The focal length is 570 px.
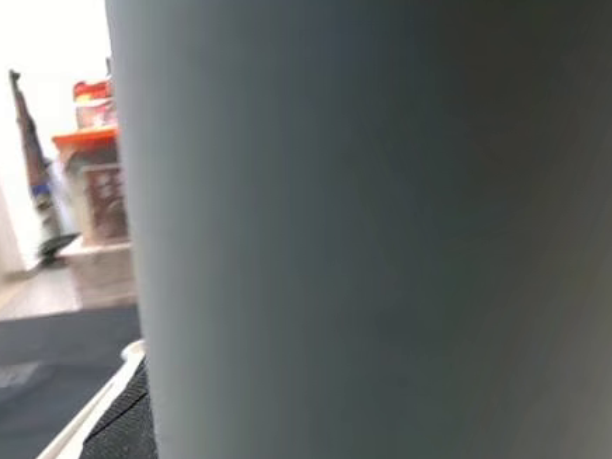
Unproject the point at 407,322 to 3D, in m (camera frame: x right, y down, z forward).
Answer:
(0.008, 0.008, 0.046)

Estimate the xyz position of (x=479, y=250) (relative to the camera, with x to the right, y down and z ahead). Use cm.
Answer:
(1.3, 0.2, 4.4)

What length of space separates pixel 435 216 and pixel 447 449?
0.022m

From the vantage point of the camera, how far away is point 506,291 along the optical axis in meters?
0.045

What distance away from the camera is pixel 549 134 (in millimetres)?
42

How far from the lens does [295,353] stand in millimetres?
48

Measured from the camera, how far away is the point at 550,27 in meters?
0.040

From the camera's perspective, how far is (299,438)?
0.167ft

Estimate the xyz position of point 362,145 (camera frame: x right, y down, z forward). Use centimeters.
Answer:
(0.4, -0.6, 4.2)

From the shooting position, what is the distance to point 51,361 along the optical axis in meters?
0.707

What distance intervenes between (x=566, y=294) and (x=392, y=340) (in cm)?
1.4

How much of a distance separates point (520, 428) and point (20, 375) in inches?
29.39

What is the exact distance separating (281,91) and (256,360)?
23mm

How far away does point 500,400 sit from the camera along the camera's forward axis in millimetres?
49

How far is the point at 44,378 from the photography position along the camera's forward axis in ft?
2.175

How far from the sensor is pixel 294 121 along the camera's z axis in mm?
42

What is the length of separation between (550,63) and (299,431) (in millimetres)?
36
